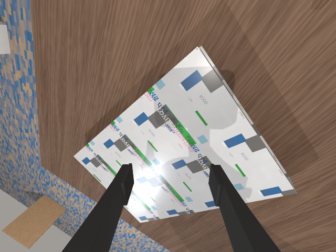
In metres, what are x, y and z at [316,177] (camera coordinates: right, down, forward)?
(0.143, 0.049, 0.147)

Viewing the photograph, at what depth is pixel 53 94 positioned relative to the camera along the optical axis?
0.213 metres

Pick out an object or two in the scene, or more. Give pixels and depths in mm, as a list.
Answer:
- book [185, 145]: 154 mm

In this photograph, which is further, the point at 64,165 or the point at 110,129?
the point at 64,165

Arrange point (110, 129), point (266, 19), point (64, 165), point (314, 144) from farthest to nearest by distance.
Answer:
point (64, 165)
point (110, 129)
point (314, 144)
point (266, 19)

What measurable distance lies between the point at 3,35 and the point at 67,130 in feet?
5.870

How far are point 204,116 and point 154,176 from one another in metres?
0.105

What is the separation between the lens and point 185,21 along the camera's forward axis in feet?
0.404

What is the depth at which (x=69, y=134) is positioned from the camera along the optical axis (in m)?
0.243

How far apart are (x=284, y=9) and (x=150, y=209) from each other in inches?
10.26

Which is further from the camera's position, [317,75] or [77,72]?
[77,72]

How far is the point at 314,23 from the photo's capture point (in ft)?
0.330

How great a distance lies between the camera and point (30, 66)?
1405mm

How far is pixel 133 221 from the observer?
0.309 m

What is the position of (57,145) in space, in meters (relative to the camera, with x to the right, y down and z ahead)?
(-0.195, 0.035, 0.270)

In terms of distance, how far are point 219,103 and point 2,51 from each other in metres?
2.033

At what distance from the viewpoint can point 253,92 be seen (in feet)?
0.430

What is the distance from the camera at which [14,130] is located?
2054 mm
